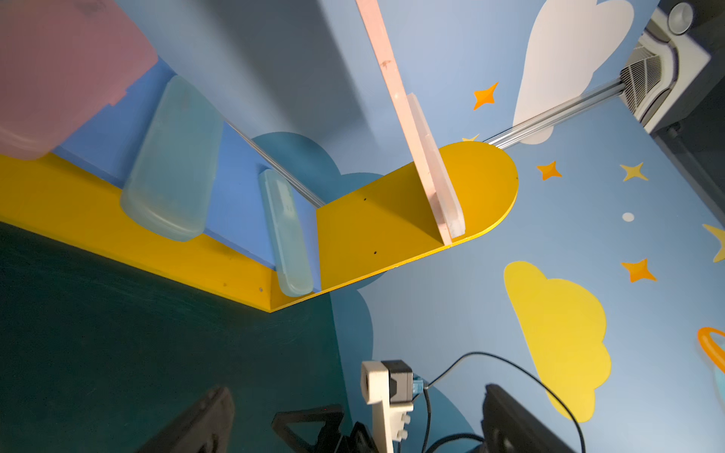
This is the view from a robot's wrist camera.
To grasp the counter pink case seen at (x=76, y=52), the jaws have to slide left.
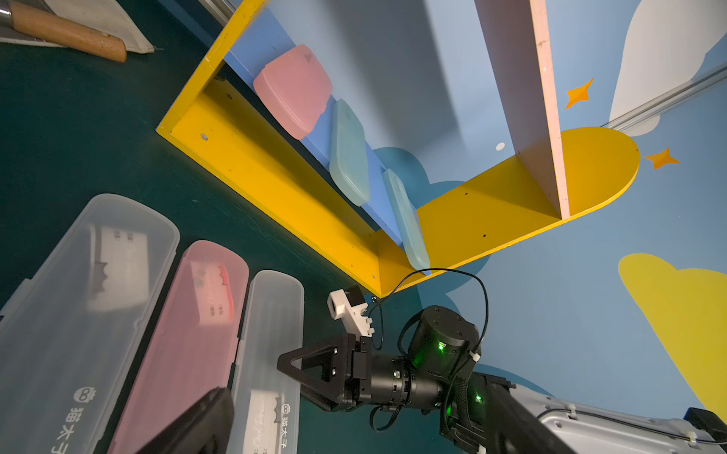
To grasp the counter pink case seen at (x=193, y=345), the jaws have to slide left.
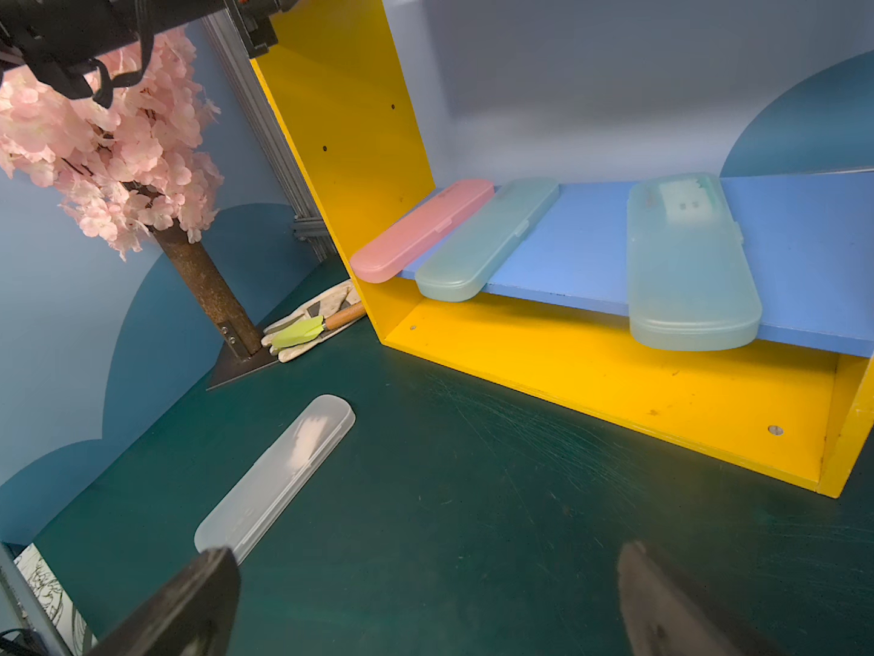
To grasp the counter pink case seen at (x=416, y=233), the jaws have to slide left.
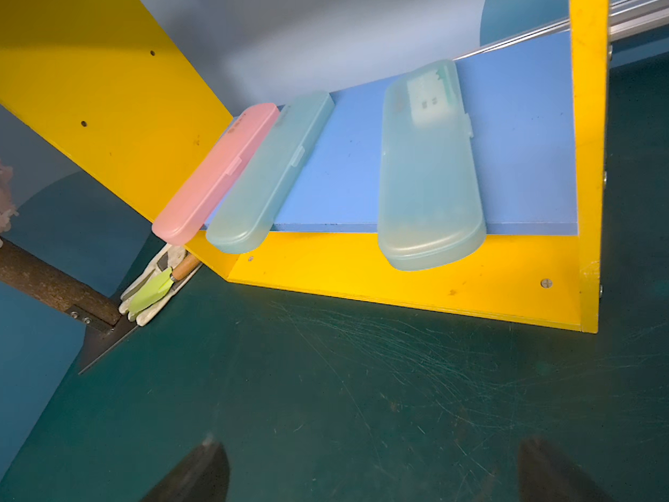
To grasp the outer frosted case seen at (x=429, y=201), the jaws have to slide right.
